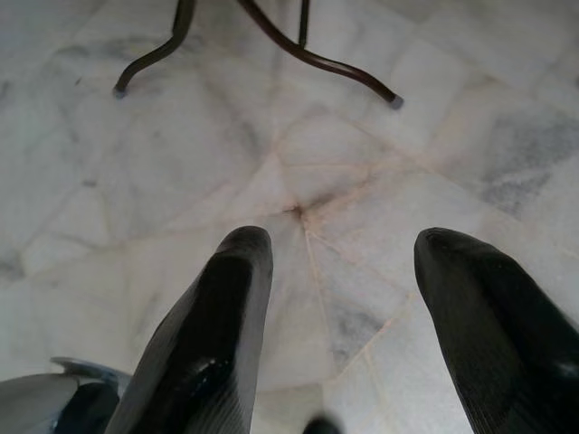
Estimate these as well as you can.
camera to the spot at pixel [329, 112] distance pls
31 inches
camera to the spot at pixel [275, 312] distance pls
27 inches
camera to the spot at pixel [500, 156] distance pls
29 inches
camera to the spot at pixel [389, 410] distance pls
24 inches
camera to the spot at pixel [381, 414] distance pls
24 inches
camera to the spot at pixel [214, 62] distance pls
34 inches
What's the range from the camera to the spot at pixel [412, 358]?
25 inches
